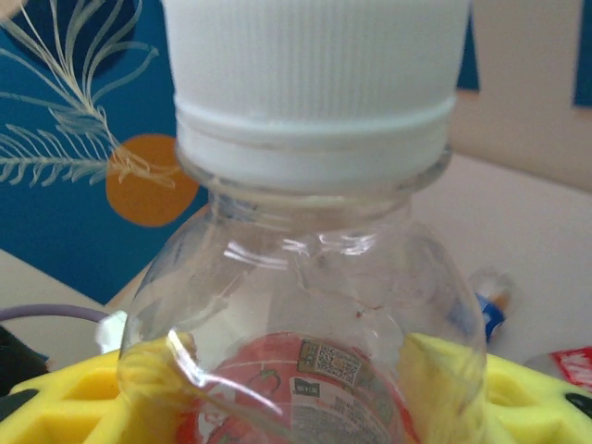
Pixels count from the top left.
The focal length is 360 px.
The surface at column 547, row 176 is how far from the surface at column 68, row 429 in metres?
0.667
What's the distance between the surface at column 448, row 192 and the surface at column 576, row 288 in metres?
0.235
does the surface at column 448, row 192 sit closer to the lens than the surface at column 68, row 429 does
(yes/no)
No
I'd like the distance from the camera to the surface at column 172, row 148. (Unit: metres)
0.604
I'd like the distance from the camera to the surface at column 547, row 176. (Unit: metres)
0.559
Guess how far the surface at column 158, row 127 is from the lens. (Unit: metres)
0.578
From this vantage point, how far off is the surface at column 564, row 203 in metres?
0.515
